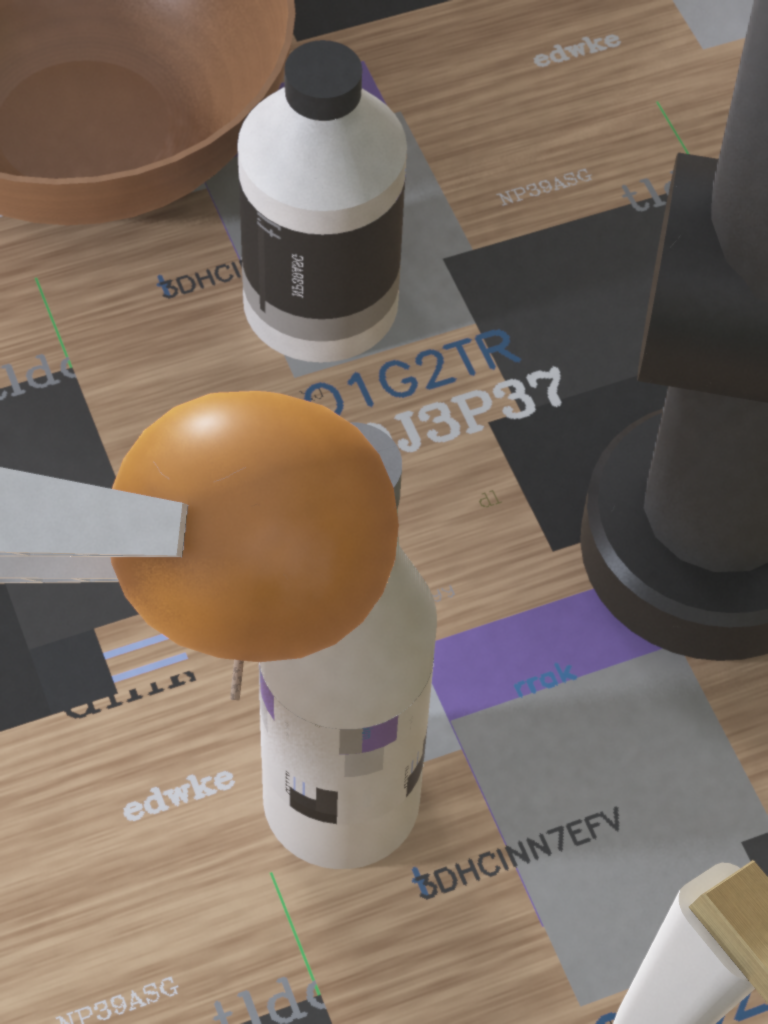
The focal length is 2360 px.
Query: need distance pixel column 373, row 245 to the bottle at column 321, row 209
No need to be exact.
Result: Approximately 4 cm
Query: Range to pixel column 373, row 245? No need to be exact.
Result: Approximately 96 cm
Query: how far is pixel column 256, row 376 from pixel column 661, row 404 in real life
No need to be exact.
Result: Approximately 17 cm
Query: Find the distance between the bottle at column 321, row 209 and the camera. No need to be exact.
Result: Approximately 93 cm
